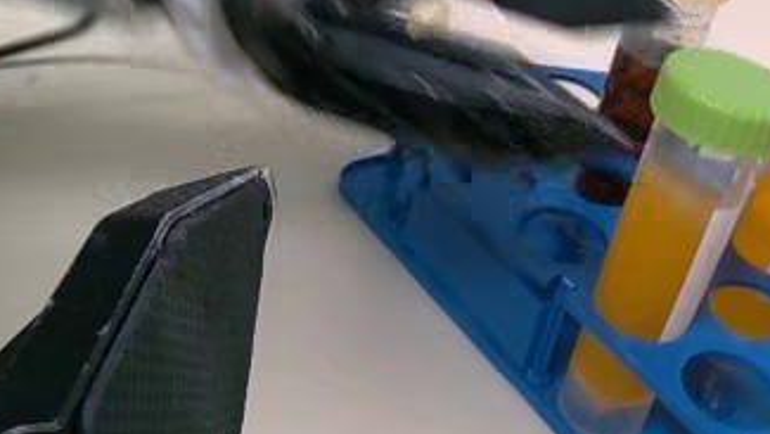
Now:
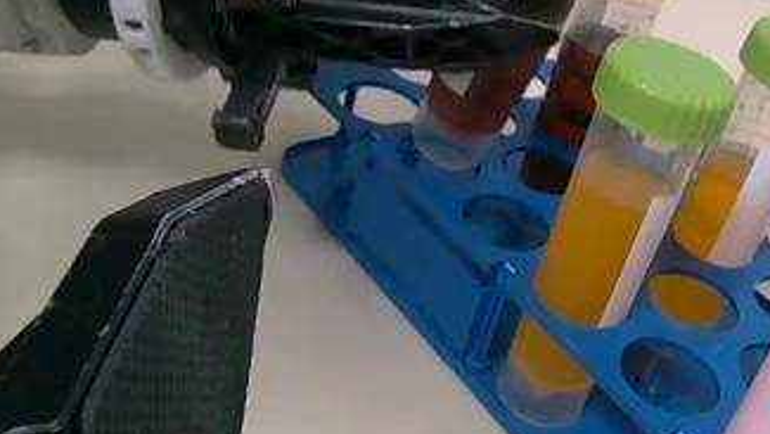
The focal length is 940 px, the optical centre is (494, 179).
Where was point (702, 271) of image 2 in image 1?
[763, 283]
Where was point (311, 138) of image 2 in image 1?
[368, 155]
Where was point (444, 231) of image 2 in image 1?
[501, 247]
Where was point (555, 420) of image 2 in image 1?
out of view
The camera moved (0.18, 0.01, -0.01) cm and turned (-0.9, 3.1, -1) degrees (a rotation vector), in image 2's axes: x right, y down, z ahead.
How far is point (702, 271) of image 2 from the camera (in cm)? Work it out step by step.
Same point in image 1: (763, 283)
Lens distortion: small
Corrected for the turn = (763, 283) rotated by (0.9, -3.1, 1) degrees = (707, 271)
Disparity in x = 707 - 702 = 5 px, too small to triangulate
Depth ~ 28.7 cm
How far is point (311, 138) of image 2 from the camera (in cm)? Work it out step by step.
Same point in image 1: (368, 155)
Lens distortion: small
Corrected for the turn = (368, 155) rotated by (0.9, -3.1, 1) degrees = (316, 137)
Disparity in x = 316 - 311 = 5 px, too small to triangulate
Depth ~ 36.1 cm
